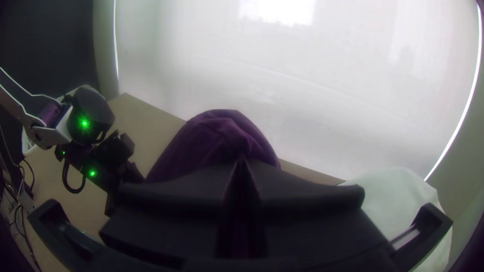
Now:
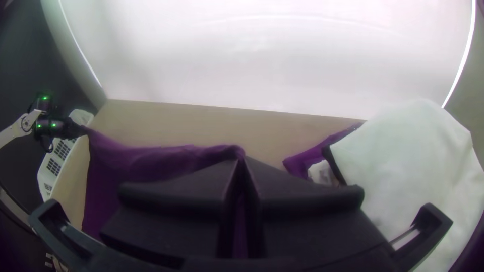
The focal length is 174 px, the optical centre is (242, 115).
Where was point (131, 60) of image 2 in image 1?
[163, 68]
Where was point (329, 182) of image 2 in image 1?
hidden
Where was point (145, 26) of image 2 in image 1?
[191, 45]
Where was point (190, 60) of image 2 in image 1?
[220, 93]
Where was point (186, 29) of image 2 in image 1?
[228, 65]
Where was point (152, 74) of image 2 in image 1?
[177, 90]
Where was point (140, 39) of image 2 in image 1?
[182, 54]
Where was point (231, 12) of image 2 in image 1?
[271, 66]
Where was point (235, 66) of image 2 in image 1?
[257, 111]
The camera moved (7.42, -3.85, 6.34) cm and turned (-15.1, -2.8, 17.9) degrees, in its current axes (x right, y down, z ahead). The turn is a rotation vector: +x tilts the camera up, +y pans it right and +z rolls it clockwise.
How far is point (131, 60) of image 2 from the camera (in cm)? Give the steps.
Match in image 1: (163, 68)
Lens distortion: too large to triangulate
Depth ~ 63.0 cm
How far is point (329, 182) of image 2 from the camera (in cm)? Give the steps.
Match in image 1: hidden, so can't triangulate
Depth ~ 23.1 cm
